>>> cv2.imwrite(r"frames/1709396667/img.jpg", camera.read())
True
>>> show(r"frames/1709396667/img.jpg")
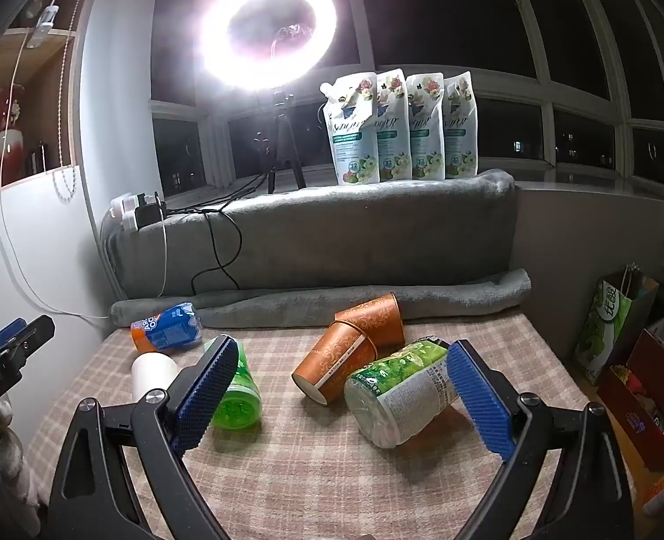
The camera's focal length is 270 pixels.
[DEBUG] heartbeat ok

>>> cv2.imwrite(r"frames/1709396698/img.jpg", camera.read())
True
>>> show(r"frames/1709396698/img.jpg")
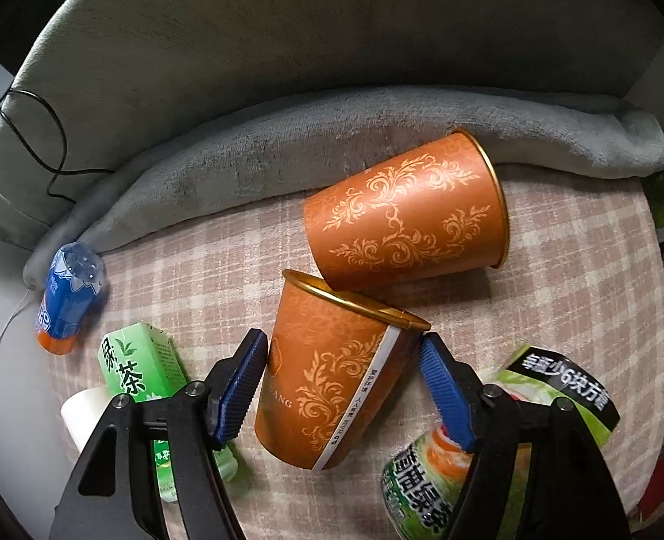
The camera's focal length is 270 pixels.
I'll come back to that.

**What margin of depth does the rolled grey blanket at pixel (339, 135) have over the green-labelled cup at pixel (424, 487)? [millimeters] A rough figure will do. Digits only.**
64

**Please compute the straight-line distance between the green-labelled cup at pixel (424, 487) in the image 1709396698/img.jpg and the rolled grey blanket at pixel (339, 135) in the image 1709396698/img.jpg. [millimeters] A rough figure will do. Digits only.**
174

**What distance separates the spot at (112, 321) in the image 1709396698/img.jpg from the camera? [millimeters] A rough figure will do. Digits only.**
208

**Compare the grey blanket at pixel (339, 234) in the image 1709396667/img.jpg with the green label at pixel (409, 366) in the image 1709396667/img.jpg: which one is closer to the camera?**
green label

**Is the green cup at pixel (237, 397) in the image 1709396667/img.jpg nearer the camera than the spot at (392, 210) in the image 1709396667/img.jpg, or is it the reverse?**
green cup at pixel (237, 397) in the image 1709396667/img.jpg

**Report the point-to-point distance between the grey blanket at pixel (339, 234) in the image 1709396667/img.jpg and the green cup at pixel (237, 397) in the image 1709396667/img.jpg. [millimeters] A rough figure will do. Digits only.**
278

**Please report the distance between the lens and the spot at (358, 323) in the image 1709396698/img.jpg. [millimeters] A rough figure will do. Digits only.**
91

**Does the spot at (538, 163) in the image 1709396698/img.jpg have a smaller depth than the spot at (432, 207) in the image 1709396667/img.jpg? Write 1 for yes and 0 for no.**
1

